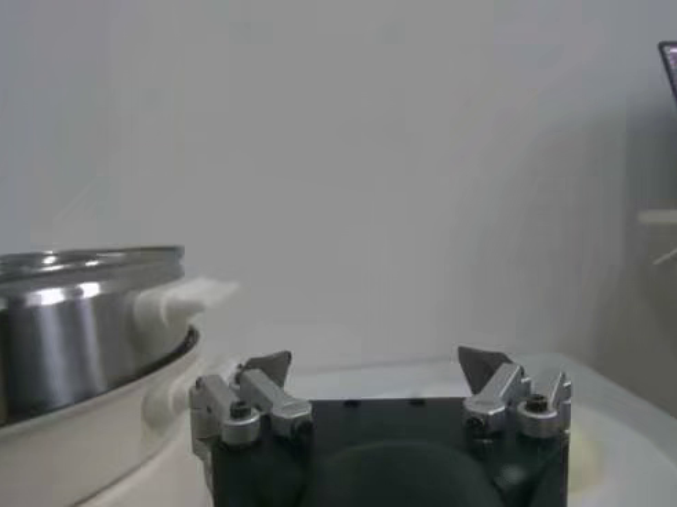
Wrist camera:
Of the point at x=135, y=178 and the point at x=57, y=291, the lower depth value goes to the point at x=57, y=291.
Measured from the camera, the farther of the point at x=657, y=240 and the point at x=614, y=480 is the point at x=657, y=240.
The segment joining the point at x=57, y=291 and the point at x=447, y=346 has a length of 60 cm.
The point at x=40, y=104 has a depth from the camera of 66 cm.
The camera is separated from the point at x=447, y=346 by 73 cm.
